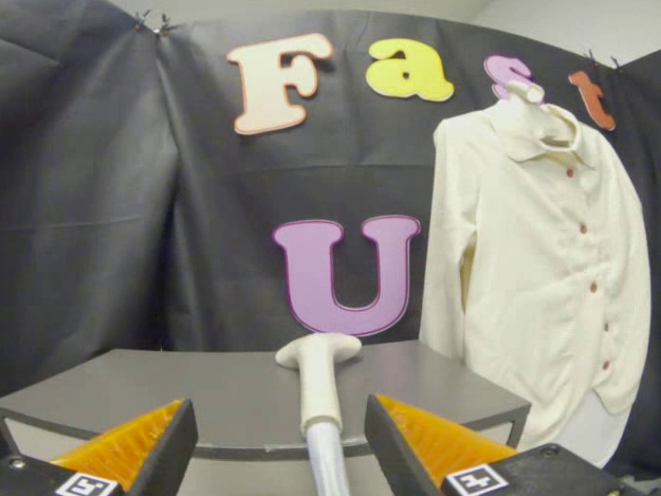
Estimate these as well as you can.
What's the distance between the garment steamer at <319, 384> and the grey table at <237, 389>? Roughly is fine. 5 in
What's the distance between the spot at pixel <494, 232> and the shirt at <544, 278>? Roughly is fine. 4 in
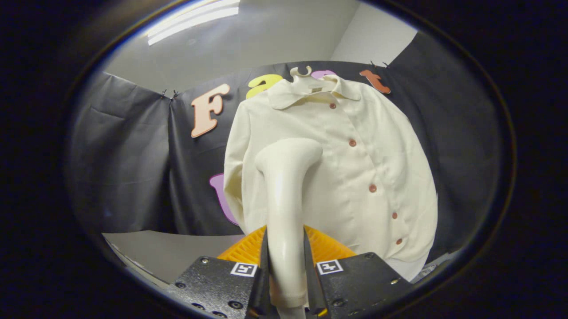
What's the distance between the spot at pixel <196, 167> and the cream shirt at <355, 177>? Roughly is fine. 26 in
What's the distance between the spot at pixel <244, 137> and the spot at pixel <348, 113>? Roughly is fine. 9 in
